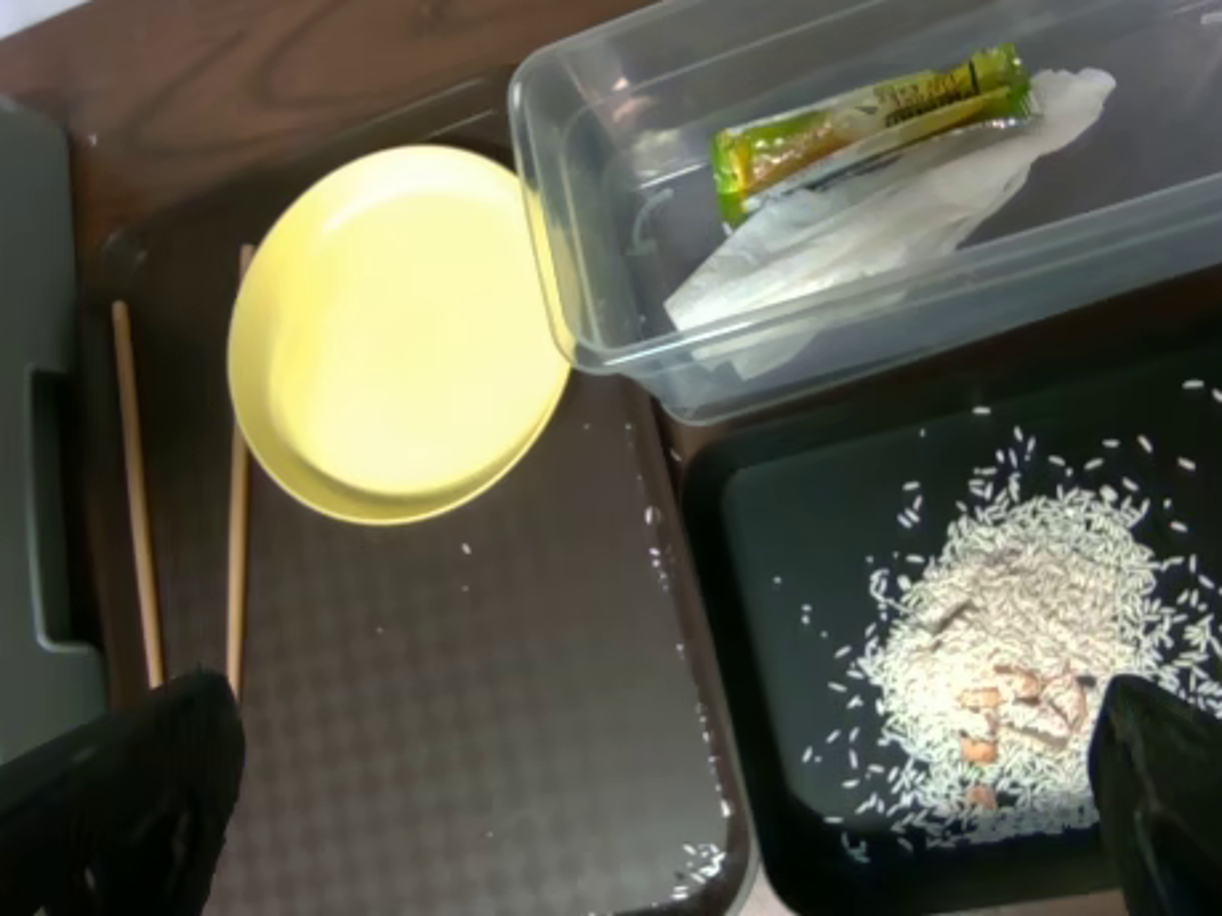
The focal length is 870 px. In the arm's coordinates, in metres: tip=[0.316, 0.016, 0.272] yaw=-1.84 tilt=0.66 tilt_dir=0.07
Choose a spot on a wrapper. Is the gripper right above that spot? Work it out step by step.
Wrapper: at (861, 121)
Where the gripper would land: (824, 639)
Gap right in the image ≈ 0.023 m
Gap up in the image ≈ 0.216 m
Image right, in the arm's axes = (cos(yaw), sin(yaw)) = (cos(-1.84), sin(-1.84)) = (-0.266, -0.964)
Image up, in the arm's axes = (-sin(yaw), cos(yaw)) = (0.964, -0.266)
Move = gap right * image right + gap up * image up = 0.023 * (-0.266, -0.964) + 0.216 * (0.964, -0.266) = (0.202, -0.080) m
Goal = tip + move = (0.316, 0.016) + (0.202, -0.080) = (0.518, -0.064) m
Length of the move = sqrt(0.202^2 + (-0.080)^2) = 0.217 m
Lined up (within 0.02 m)? 0.217 >= 0.02, so no
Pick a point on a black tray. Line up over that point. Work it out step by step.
Black tray: at (773, 533)
Where the gripper would land: (824, 639)
Gap right in the image ≈ -0.020 m
Gap up in the image ≈ 0.044 m
Image right, in the arm's axes = (cos(yaw), sin(yaw)) = (cos(-1.84), sin(-1.84)) = (-0.266, -0.964)
Image up, in the arm's axes = (-sin(yaw), cos(yaw)) = (0.964, -0.266)
Move = gap right * image right + gap up * image up = -0.020 * (-0.266, -0.964) + 0.044 * (0.964, -0.266) = (0.048, 0.008) m
Goal = tip + move = (0.316, 0.016) + (0.048, 0.008) = (0.364, 0.024) m
Length of the move = sqrt(0.048^2 + 0.008^2) = 0.049 m
Already lined up (within 0.02 m)? 0.049 >= 0.02, so no
